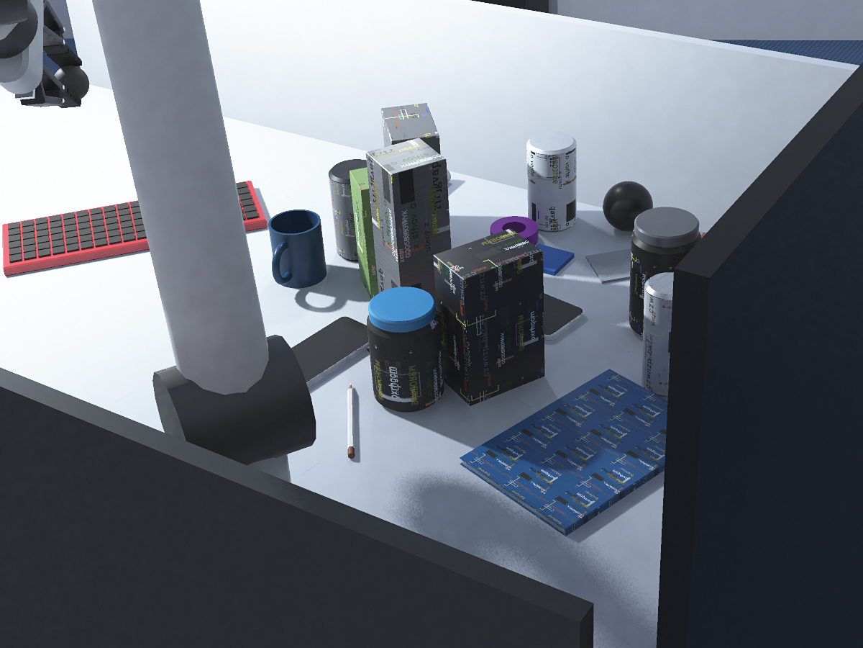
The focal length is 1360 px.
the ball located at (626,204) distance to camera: 1.78 metres
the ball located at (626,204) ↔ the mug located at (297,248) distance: 0.43 metres
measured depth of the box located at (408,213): 1.56 metres
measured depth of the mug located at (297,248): 1.72 metres
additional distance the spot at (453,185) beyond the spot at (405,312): 0.50 metres
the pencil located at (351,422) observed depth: 1.50 metres
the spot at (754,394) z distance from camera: 0.83 metres
